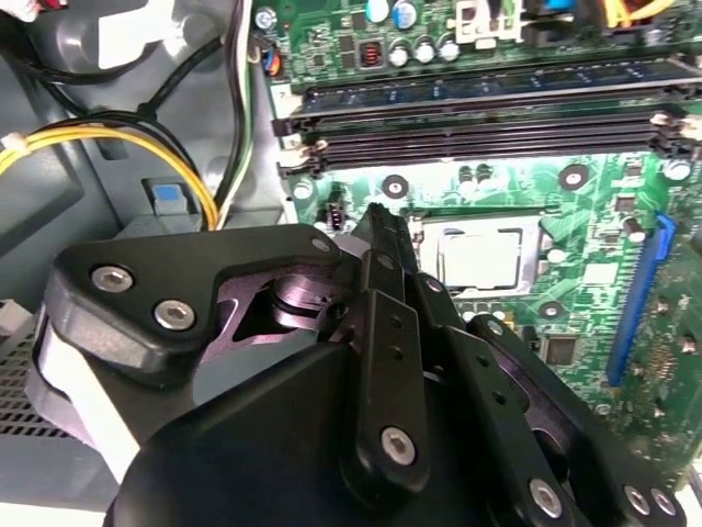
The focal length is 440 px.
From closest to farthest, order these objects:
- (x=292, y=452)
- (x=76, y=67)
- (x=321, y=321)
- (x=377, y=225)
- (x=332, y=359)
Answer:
(x=292, y=452)
(x=332, y=359)
(x=321, y=321)
(x=377, y=225)
(x=76, y=67)

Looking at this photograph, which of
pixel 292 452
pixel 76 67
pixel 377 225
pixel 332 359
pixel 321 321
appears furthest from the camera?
pixel 76 67

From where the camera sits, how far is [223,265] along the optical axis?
0.291 ft

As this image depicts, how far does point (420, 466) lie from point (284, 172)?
14.4 cm

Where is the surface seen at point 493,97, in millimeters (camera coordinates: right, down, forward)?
(46, -53, 139)

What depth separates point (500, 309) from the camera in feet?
0.741

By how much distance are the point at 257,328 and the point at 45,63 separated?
0.599ft

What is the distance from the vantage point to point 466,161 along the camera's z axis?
0.184 metres

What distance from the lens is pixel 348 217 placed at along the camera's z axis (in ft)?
0.690

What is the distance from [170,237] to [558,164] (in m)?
0.157

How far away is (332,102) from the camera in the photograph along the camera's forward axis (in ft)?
0.513

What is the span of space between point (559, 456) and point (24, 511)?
0.131 meters

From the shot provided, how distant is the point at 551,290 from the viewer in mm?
217

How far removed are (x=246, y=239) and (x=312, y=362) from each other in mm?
35

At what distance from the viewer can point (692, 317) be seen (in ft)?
0.535

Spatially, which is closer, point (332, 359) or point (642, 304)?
point (332, 359)

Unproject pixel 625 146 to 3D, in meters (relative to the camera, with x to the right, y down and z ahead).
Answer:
(0.106, -0.044, 0.165)

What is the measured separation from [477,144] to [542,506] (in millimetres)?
141

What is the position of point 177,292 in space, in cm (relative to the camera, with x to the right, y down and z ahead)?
(-3.0, 0.6, 7.6)

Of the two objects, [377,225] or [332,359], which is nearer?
[332,359]

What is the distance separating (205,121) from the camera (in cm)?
20.2

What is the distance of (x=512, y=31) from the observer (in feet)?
0.442

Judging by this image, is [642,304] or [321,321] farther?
[642,304]
